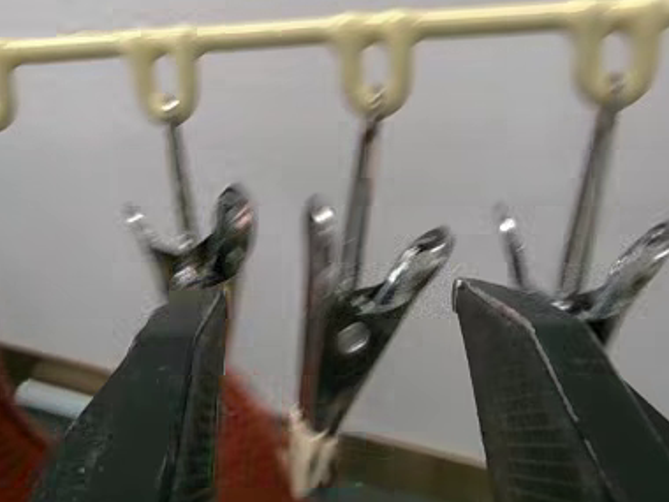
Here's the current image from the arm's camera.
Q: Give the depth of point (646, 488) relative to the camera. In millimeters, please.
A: 64 mm
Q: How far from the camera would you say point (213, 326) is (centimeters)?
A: 8.8 cm
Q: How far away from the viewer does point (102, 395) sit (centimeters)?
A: 7.2 cm
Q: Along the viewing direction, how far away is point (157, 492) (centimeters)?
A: 6.2 cm
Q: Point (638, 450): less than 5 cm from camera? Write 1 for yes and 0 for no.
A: 0
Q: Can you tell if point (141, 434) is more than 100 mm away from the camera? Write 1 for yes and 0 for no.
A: 0
